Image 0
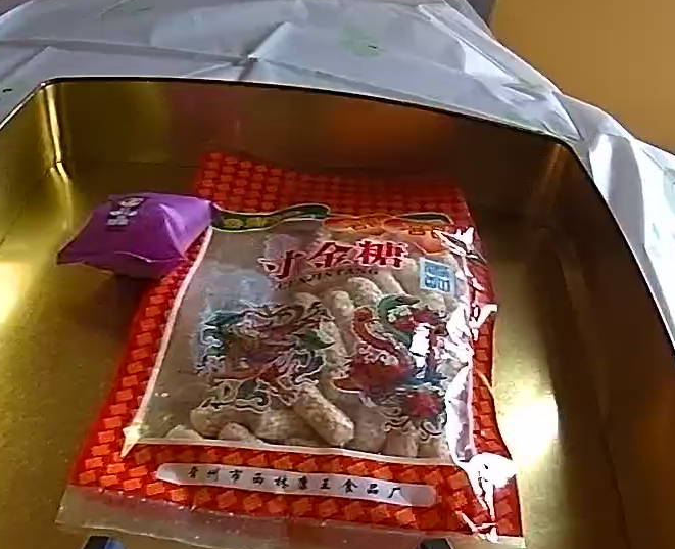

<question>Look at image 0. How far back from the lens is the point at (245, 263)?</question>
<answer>Estimated at 26.6 centimeters.</answer>
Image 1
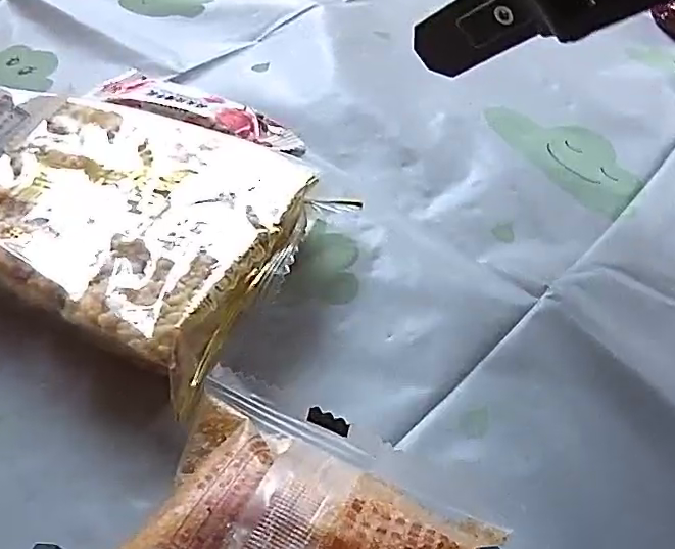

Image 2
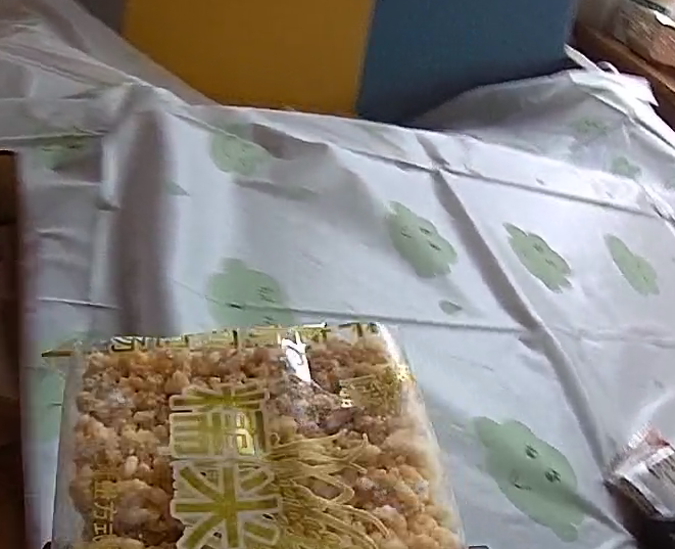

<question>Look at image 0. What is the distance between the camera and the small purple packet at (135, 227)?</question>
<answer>It's about 23.4 centimeters away.</answer>
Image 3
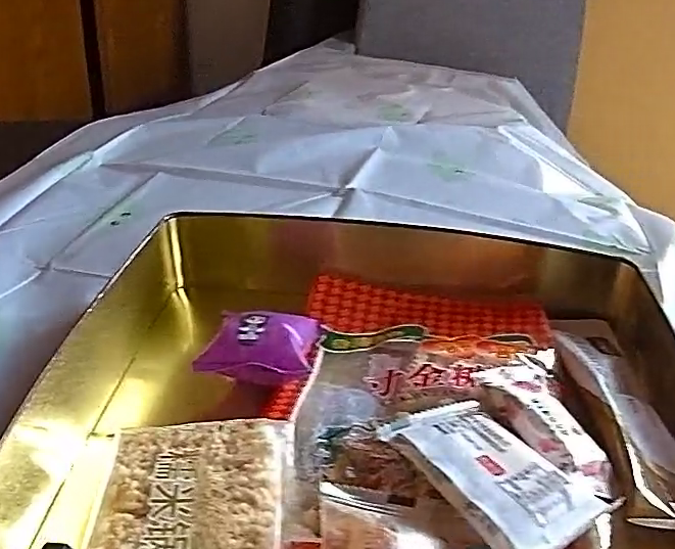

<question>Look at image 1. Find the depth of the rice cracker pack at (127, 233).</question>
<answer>That's 15.6 centimeters.</answer>
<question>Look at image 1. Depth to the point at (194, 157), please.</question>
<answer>17.7 centimeters or so.</answer>
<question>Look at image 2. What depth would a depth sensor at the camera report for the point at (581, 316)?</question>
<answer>Approximately 36.8 centimeters.</answer>
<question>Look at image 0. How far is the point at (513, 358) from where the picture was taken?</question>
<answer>The point at (513, 358) sits about 25.3 centimeters away.</answer>
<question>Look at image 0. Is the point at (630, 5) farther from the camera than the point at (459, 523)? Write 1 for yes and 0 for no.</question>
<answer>1</answer>
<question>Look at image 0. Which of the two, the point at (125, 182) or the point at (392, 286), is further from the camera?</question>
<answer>The point at (125, 182), it's more distant.</answer>
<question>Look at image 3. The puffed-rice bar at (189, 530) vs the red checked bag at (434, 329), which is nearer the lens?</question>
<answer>The puffed-rice bar, by the look of it.</answer>
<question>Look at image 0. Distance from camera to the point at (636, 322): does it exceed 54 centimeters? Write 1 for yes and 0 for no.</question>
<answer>0</answer>
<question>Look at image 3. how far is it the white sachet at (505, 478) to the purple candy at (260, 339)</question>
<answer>Estimated: 13.1 centimeters.</answer>
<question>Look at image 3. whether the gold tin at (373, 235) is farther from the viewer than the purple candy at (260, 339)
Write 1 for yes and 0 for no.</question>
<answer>1</answer>
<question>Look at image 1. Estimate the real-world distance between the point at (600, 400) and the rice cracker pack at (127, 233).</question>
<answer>13.1 centimeters or so.</answer>
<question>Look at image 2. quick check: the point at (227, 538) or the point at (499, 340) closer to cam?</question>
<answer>Looks like the point at (227, 538).</answer>
